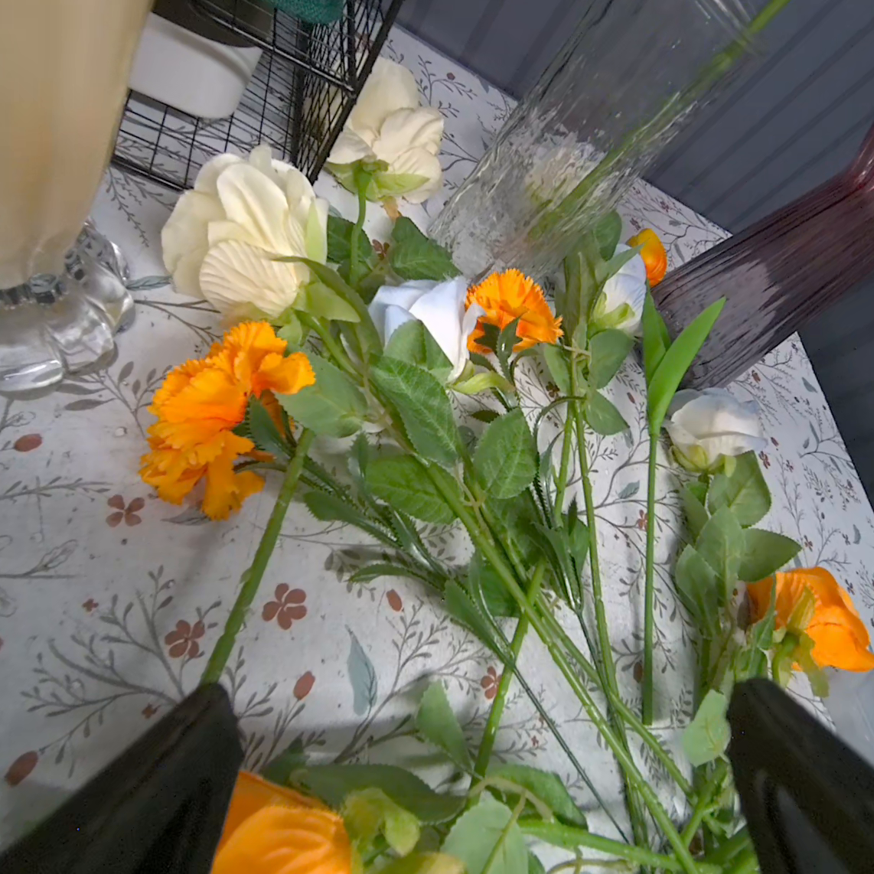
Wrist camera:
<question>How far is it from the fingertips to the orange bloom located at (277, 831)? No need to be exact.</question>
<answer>roughly 8 cm</answer>
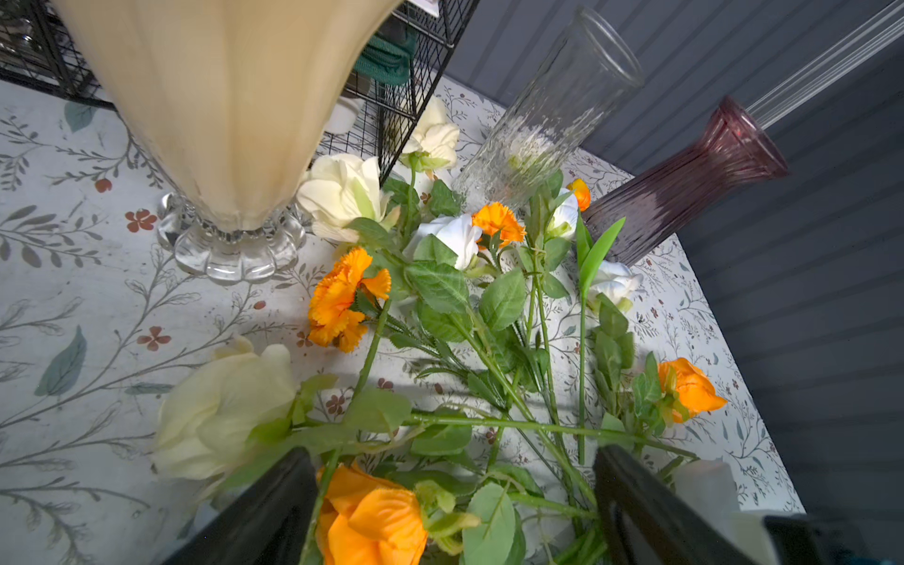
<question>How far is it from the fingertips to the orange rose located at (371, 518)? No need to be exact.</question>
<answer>roughly 9 cm</answer>
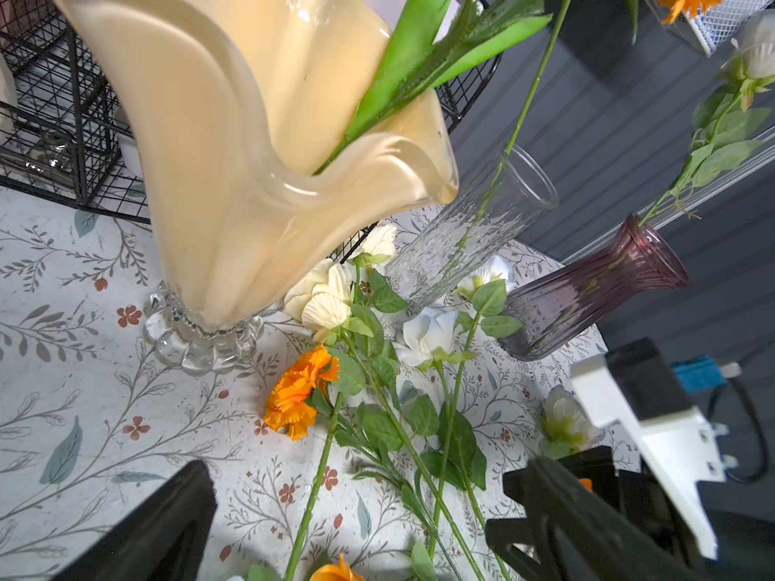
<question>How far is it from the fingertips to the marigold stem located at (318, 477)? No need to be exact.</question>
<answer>roughly 17 cm</answer>
